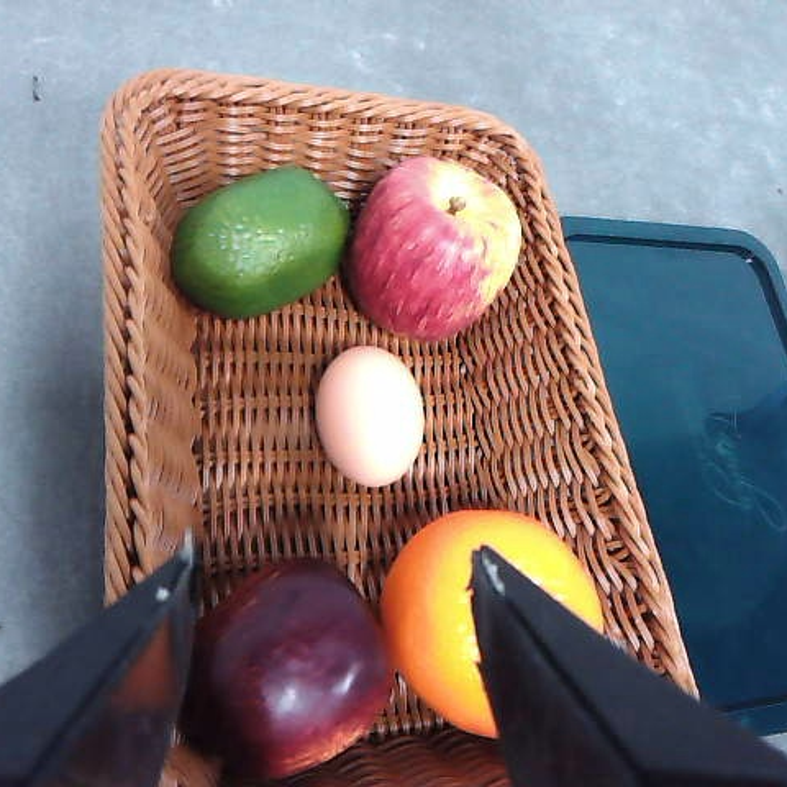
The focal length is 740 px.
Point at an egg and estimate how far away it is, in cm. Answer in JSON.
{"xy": [368, 415], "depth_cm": 29.0}
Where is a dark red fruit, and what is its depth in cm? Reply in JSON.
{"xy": [287, 661], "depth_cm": 22.2}
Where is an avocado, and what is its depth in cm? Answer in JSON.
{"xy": [259, 240], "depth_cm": 29.0}
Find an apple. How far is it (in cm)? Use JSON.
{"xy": [432, 248], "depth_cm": 29.5}
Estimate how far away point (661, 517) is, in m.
0.364
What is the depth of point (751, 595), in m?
0.361
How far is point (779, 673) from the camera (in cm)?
34.7
